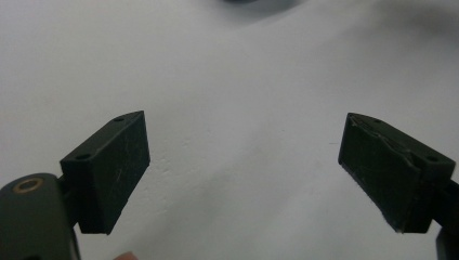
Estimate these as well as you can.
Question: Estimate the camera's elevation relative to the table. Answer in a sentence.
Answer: It's 0.15m up.

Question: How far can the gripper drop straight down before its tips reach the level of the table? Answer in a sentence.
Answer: I'd estimate 0.05m.

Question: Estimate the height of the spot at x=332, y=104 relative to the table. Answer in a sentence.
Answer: Its height is 0.00m.

